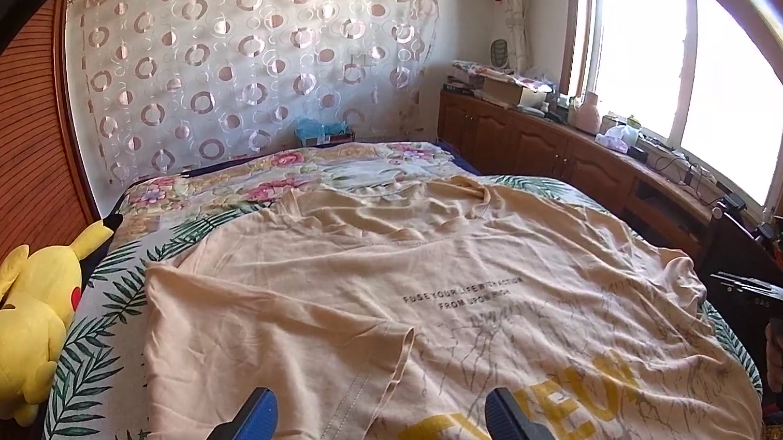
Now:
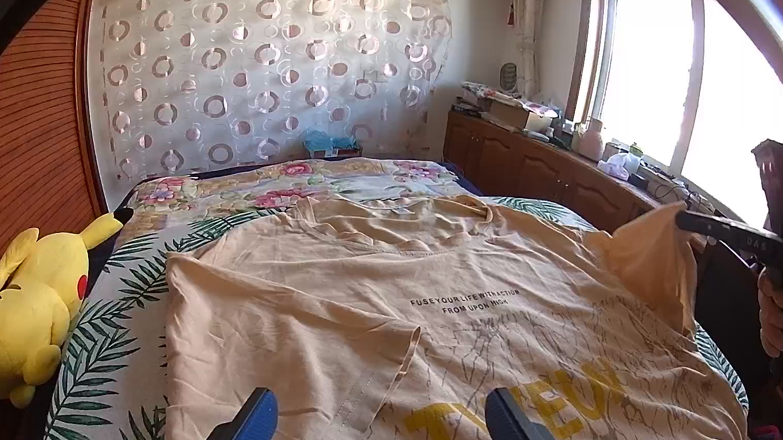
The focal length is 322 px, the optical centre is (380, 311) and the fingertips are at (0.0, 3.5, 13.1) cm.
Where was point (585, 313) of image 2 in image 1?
[594, 300]
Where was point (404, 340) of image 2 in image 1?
[396, 345]
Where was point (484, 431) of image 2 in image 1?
out of view
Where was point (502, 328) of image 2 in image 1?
[505, 323]
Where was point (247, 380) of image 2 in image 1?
[229, 398]
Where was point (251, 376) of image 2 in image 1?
[233, 394]
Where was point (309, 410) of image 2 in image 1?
[293, 433]
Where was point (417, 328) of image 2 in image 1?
[409, 330]
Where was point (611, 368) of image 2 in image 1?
[624, 360]
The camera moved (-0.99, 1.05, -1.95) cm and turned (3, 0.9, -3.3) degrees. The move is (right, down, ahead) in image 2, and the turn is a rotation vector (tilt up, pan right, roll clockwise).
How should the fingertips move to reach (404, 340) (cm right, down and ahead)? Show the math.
Same point in image 1: (396, 345)
Lens distortion: small
With the camera's turn undone = (396, 345) rotated by (-3, -0.9, 3.3) degrees = (389, 363)
Disparity in y = 363 - 340 = 23 px
Pixels from centre = 363 - 311 = 52 px
Depth = (focal length × move down - pixels from centre × move ahead) / disparity = (322 × 1.05 - 52 × (-1.95)) / 23 = (338.1 - (-101.4)) / 23 = 439.5 / 23 = 19.1 cm
Right of the camera = (x - centre x) × depth / focal length = (404 - 380) × 19.1 / 322 = 1.4 cm
Down from the camera = (y - centre y) × depth / focal length = (340 - 311) × 19.1 / 322 = 1.7 cm
From the fingertips = (right, down, depth) - fingertips = (1.4, 1.7, 19.1) - (0.0, 3.5, 13.1) = (1.4, -1.8, 6.0) cm
Between the fingers? no
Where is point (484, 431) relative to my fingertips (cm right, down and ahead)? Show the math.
Same point in image 1: out of view, so can't triangulate
Depth ≈ 15.3 cm
Right of the camera ≈ 5.5 cm
Down from the camera ≈ 6.3 cm
From the fingertips = (right, down, depth) - fingertips = (5.5, 6.3, 15.3) - (0.0, 3.5, 13.1) = (5.5, 2.8, 2.2) cm
Between the fingers? no
